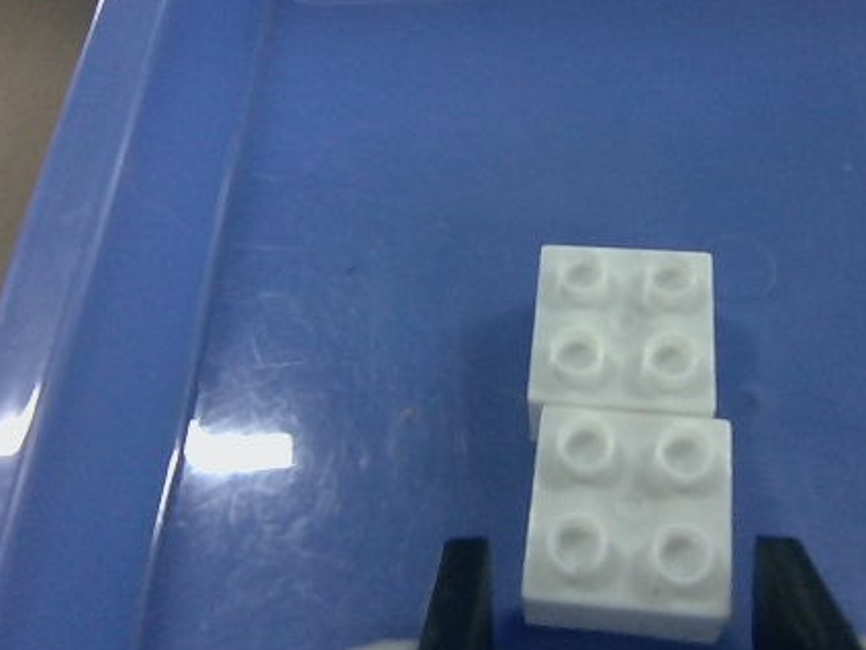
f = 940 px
<question>How far ahead, along the approach direction, is the tray at (848, 31) from the gripper fingers?</question>
<answer>81mm</answer>
<question>Should you shift left or right to be lined up with the tray at (848, 31)?</question>
<answer>right</answer>
<question>Is the tray at (848, 31) higher or lower than the gripper's aim point in the wrist camera, and by what distance?</question>
<answer>up by 106mm</answer>
